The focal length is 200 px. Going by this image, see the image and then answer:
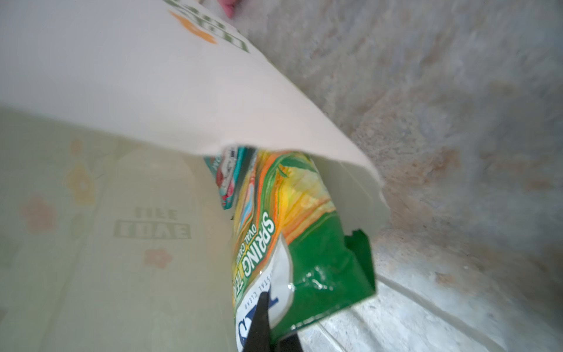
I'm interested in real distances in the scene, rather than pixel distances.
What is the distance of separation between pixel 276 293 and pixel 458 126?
0.128m

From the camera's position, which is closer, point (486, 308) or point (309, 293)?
point (309, 293)

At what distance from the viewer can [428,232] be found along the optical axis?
4.65 inches

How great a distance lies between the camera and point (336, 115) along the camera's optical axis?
16.0 centimetres

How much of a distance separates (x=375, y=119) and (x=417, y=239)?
3.10 inches

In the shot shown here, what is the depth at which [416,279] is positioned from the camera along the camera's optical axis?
12.2 cm

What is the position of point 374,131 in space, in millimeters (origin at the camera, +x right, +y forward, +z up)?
(73, 140, 39)

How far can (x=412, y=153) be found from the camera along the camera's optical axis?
0.124 meters

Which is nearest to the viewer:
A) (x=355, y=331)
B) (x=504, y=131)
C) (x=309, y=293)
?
(x=309, y=293)

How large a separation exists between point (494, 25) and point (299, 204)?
0.435 feet

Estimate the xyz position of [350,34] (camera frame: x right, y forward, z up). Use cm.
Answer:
(6.1, 15.3, 11.2)

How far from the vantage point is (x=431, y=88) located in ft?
0.388

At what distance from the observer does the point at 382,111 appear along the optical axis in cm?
13.6

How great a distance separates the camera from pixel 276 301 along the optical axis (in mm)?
78

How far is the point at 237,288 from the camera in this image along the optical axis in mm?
118

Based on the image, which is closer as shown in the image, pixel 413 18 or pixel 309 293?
pixel 309 293

